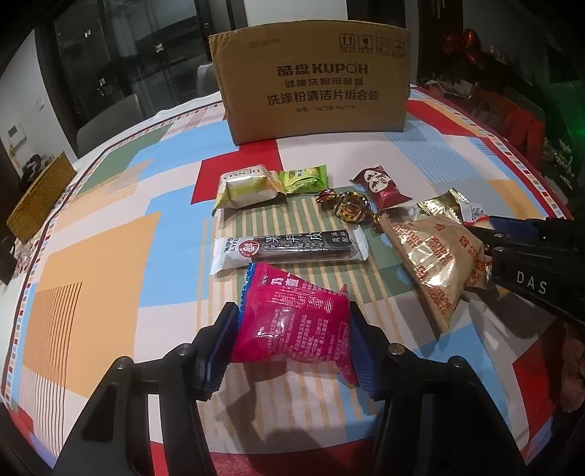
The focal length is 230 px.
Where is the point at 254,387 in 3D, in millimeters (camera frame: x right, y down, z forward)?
(-19, 75, 105)

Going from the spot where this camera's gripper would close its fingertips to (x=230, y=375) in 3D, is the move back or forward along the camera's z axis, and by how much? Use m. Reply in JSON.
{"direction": "back", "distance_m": 0.021}

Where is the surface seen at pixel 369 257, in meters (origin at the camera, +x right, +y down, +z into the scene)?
(0.054, 0.006, 0.147)

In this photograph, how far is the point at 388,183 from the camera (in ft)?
0.532

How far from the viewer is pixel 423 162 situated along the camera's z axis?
8.26 inches

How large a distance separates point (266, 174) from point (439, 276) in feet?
0.463

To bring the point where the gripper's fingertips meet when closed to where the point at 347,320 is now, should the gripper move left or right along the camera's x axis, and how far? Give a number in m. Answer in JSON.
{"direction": "right", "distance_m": 0.028}

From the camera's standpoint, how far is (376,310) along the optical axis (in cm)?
12.4

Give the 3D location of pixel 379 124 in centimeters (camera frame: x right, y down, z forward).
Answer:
(11.7, -16.2, 24.4)

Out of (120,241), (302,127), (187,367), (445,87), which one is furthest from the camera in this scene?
(445,87)

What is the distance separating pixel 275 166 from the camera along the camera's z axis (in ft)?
0.733

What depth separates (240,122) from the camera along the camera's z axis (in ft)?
0.757

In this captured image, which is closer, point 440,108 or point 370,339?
point 370,339

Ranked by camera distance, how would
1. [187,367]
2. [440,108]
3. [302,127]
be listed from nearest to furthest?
[187,367] < [302,127] < [440,108]

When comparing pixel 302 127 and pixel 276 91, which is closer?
pixel 276 91

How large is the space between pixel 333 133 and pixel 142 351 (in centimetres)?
30.3

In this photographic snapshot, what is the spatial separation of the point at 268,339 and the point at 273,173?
0.502 feet

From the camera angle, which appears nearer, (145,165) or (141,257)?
(141,257)

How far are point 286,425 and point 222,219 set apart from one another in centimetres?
16.0

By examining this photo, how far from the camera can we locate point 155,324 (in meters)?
0.132

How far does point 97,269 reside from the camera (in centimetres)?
16.9

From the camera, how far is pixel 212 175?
0.751 feet

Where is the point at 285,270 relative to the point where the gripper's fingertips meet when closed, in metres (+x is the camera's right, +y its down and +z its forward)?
(-0.003, -0.021, 0.017)

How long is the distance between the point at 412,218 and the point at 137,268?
9.21 inches

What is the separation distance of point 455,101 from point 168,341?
106.32 inches

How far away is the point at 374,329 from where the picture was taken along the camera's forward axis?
0.088 meters

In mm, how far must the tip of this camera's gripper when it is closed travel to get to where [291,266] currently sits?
29
